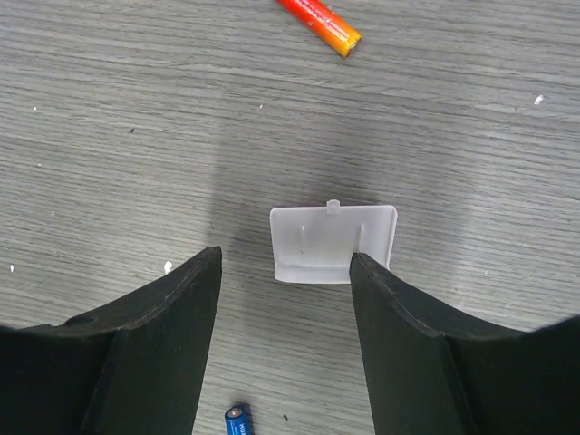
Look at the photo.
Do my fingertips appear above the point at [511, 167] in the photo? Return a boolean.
False.
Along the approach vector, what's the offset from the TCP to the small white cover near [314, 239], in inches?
Looking down the gripper's axis, the fingertips are behind the small white cover near [314, 239] by 0.3 inches.
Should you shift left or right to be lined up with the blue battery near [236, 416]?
Horizontally, the blue battery near [236, 416] is offset from the gripper to the left.
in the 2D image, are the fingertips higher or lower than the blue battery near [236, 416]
The fingertips are higher in the 2D image.
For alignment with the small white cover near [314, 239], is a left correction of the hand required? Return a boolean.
False
